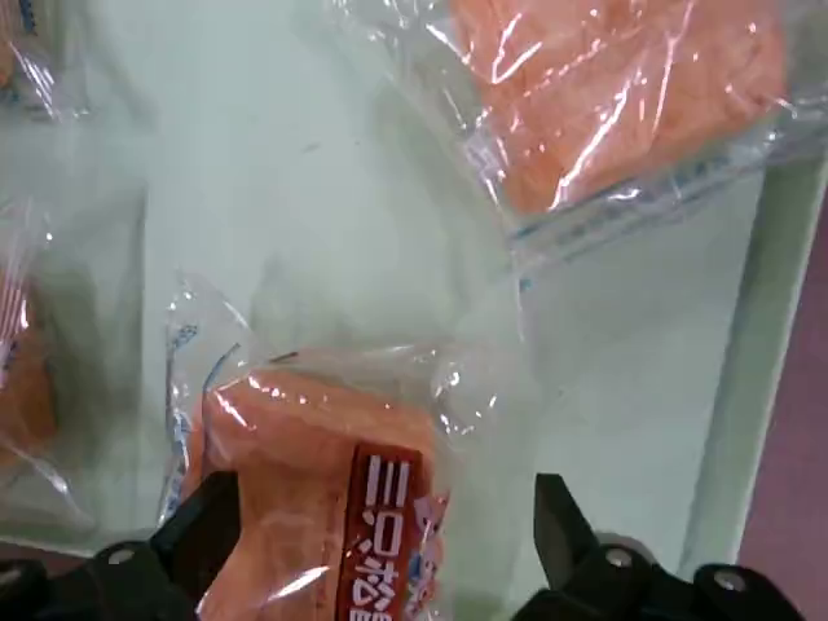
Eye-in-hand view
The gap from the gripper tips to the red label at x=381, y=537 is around 2.1 centimeters.
